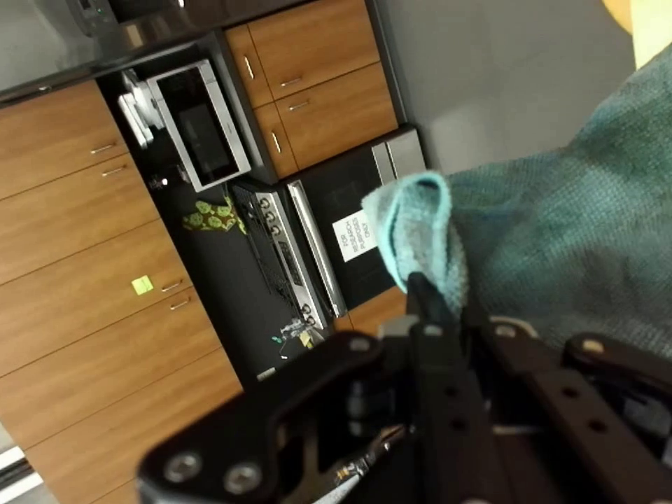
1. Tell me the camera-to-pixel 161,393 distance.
2.7 m
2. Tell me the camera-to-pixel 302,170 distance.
2.4 m
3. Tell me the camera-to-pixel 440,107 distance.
2.3 m
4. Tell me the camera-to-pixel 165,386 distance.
2.7 m
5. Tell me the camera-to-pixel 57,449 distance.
2.6 m
